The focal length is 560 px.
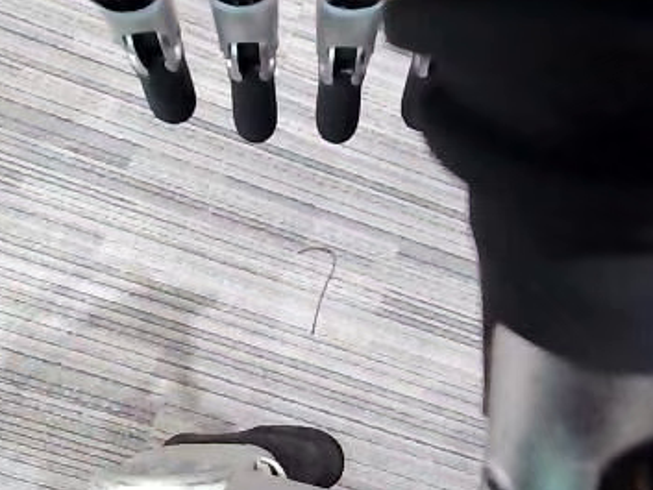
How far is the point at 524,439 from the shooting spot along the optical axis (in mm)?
81

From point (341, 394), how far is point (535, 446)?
21.25 inches

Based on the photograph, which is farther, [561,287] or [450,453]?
[450,453]

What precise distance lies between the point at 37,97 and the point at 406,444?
54.9cm

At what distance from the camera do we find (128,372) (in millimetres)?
565

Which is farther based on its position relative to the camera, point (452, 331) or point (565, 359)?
point (452, 331)

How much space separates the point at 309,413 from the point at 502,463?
529mm

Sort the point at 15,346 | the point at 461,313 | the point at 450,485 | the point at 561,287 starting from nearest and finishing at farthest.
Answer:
the point at 561,287
the point at 15,346
the point at 450,485
the point at 461,313

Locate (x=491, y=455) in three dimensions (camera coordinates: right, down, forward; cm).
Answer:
(2.6, 3.3, 8.8)

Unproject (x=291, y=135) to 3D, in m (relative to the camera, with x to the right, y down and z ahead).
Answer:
(-0.041, -0.126, 0.655)

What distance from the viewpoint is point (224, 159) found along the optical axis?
0.633 m

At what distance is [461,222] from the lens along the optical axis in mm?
675

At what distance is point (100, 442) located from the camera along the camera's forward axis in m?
0.546

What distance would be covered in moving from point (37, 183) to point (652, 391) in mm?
626

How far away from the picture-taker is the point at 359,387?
608mm

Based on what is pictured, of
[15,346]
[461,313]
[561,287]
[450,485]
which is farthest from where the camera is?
[461,313]

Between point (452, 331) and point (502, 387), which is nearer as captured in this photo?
point (502, 387)

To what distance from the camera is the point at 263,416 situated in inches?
22.93

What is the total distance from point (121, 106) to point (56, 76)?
0.075 m

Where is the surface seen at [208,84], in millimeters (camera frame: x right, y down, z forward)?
(-136, -184, 647)

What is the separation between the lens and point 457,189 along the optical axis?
68.3cm

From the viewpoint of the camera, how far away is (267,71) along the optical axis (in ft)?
0.573

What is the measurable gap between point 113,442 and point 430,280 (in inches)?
15.07
